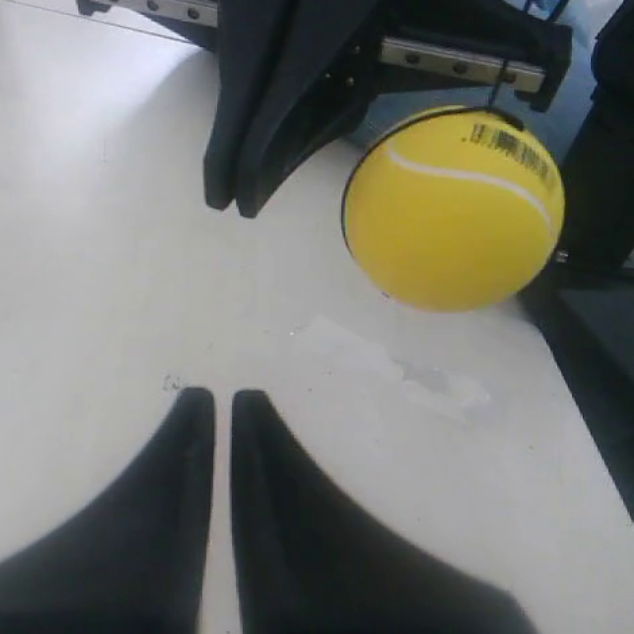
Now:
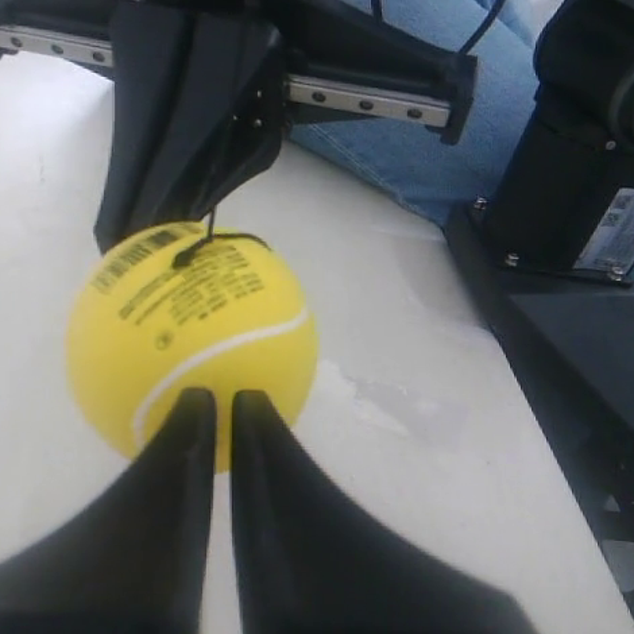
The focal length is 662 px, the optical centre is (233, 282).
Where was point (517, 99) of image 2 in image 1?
[573, 100]
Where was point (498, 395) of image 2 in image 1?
[542, 387]
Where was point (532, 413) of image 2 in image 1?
[575, 405]
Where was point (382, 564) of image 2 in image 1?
on the gripper
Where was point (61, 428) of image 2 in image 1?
[125, 387]
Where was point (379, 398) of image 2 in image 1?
[426, 381]
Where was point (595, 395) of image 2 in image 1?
out of view
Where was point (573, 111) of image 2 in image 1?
[631, 112]
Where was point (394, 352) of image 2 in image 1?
[441, 340]
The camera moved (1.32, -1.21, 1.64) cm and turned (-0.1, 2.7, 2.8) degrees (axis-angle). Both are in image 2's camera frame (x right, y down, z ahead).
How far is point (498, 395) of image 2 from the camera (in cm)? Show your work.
In image 1: (542, 387)
Lens distortion: small
With the camera's turn undone = (542, 387) rotated by (0.1, -2.7, -2.8) degrees = (509, 370)
Shift in y = 370 − 395 = -25 px
Pixels from centre = 370 − 282 = 88 px
Depth = (focal length × move down − pixels from centre × move ahead) / shift = (662 × (-1.21) − 88 × 1.64) / (-25) = (-801.02 − 144.32) / (-25) = -945.34 / (-25) = 37.8 cm
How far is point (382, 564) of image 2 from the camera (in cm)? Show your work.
In image 1: it moves with the camera, so can't triangulate
Estimated depth ≈ 6.3 cm
